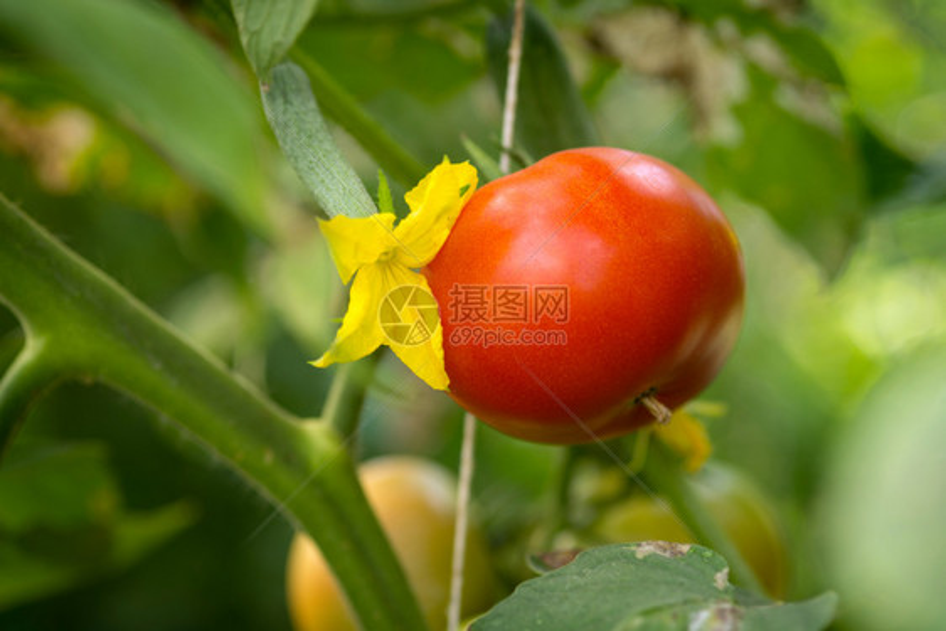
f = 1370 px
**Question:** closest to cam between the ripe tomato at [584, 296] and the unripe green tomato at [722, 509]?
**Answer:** The ripe tomato

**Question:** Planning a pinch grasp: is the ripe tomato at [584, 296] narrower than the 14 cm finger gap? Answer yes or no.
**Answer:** Yes

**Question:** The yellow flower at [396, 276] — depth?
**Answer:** 24.9 cm

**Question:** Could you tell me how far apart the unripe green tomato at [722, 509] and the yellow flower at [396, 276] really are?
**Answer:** 18.3 cm

